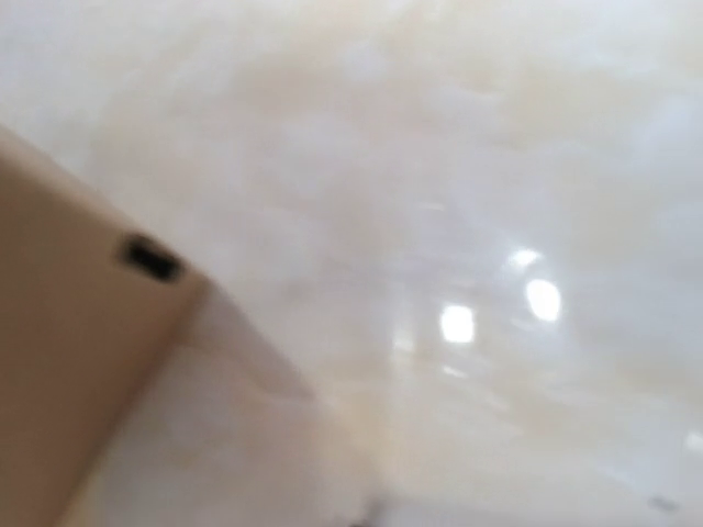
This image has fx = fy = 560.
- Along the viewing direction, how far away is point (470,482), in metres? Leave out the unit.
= 0.096
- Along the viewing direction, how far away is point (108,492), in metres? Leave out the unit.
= 0.120
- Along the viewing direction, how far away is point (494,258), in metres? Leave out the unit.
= 0.110
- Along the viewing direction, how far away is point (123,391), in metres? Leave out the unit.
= 0.121
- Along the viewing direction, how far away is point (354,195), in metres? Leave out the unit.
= 0.128
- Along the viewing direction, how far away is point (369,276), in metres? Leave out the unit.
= 0.118
